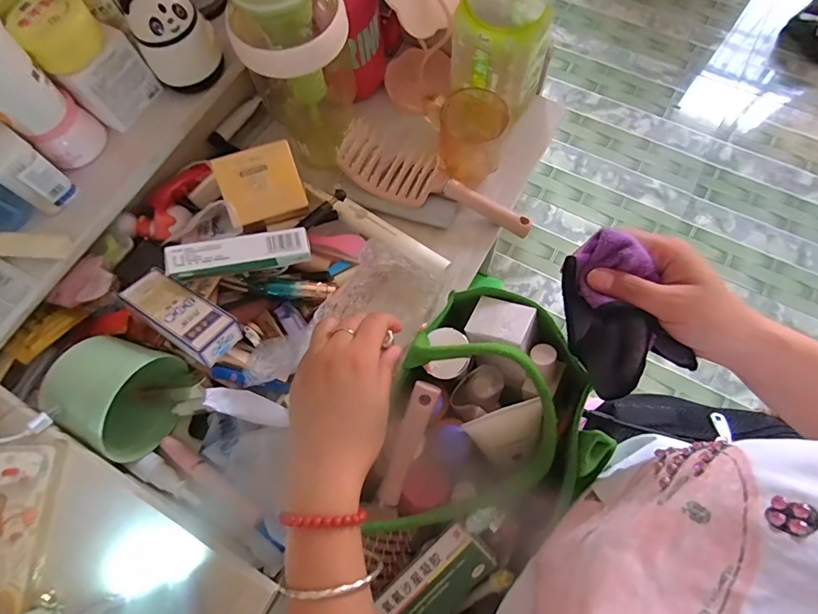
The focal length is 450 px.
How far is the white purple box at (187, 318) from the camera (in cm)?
43.5
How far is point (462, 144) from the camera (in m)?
0.49
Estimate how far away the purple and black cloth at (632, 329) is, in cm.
34.0
